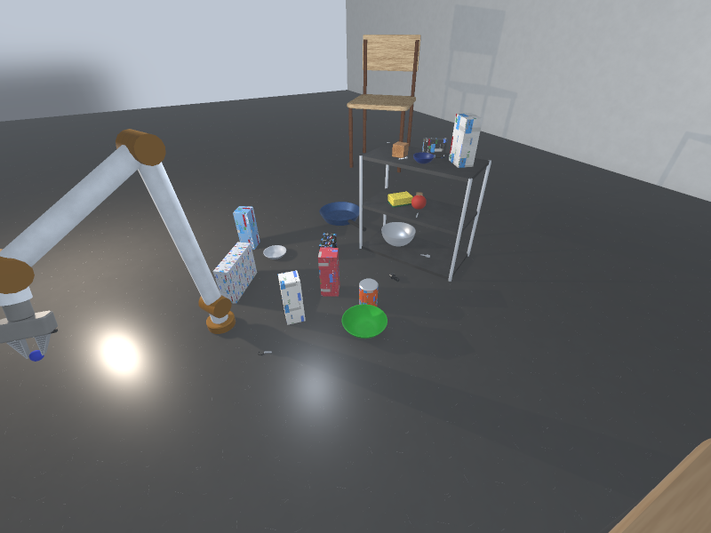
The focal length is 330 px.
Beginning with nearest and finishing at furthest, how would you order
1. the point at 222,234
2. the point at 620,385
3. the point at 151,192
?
1. the point at 151,192
2. the point at 620,385
3. the point at 222,234

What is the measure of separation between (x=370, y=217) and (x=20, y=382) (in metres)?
1.598

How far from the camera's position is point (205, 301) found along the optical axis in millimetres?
1152

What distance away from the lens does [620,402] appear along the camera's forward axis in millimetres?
994

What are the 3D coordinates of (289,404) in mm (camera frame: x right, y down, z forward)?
(-197, 412, 995)

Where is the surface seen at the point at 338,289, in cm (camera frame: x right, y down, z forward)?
(-7.1, 9.3, 136.4)

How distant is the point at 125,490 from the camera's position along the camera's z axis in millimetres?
814

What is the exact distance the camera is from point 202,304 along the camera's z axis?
1.175 metres

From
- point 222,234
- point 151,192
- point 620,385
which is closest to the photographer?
point 151,192

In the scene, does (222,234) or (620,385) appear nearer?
(620,385)

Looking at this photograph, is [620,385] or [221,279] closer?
[620,385]

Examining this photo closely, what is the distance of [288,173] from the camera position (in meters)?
2.528

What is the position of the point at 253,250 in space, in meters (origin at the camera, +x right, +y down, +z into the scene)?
(-0.511, -0.083, 1.677)

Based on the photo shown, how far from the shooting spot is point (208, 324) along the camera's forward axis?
1214 mm

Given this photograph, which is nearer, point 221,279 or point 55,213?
point 55,213

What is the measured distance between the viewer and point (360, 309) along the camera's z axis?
50.37 inches

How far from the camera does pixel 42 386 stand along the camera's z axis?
1.049 meters

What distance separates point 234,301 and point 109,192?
0.645 metres

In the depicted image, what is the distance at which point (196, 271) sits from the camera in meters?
1.061

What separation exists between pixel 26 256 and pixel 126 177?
26.5 cm

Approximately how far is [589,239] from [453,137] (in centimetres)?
101.7

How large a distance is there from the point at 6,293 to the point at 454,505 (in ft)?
3.607

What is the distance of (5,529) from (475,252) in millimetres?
1771
